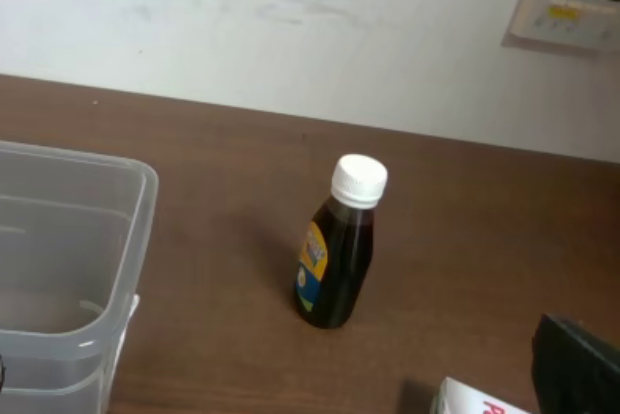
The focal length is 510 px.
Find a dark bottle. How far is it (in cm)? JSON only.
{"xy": [337, 246], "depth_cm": 30.8}
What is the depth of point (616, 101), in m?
0.66
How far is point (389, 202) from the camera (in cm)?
50.4
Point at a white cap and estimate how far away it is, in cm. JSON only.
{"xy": [362, 173], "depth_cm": 29.4}
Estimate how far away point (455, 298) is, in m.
0.39
